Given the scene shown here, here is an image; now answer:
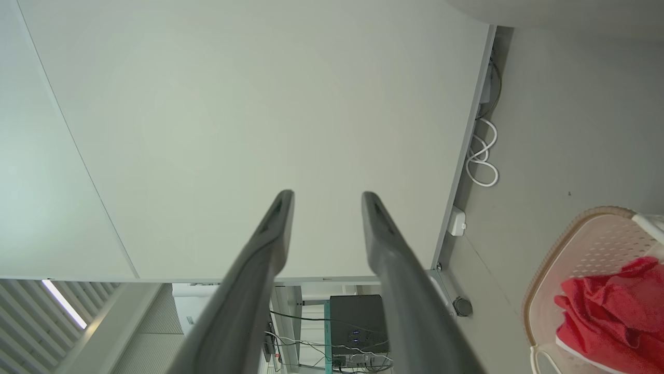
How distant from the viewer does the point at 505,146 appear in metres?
0.674

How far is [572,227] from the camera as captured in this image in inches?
12.77

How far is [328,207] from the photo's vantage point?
2.761ft

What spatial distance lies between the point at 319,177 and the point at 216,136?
12.47 inches

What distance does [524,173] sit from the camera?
60.9 centimetres

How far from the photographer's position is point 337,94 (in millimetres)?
670

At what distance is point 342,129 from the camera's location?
2.347 feet

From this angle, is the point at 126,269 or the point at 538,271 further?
the point at 126,269

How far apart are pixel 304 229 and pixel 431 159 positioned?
475 mm

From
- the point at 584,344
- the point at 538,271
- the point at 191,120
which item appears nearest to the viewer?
the point at 584,344

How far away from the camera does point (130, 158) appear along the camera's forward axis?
0.728 metres

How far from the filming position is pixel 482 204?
781mm

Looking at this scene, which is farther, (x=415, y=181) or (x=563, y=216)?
(x=415, y=181)

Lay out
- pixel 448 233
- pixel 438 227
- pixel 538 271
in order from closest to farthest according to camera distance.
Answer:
pixel 538 271 → pixel 438 227 → pixel 448 233

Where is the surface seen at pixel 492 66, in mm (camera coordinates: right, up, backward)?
(456, 328, -694)

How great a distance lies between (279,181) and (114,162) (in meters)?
0.489

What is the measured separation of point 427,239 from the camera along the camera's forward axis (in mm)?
925

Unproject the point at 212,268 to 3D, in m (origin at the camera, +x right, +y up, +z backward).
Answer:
(-0.450, -0.325, -0.963)

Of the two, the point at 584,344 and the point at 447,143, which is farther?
the point at 447,143

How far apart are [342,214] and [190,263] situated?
606mm

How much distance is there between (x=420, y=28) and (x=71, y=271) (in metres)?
1.481

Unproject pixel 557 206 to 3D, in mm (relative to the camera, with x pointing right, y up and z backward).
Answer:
(482, -48, -518)

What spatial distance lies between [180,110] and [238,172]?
0.225 m
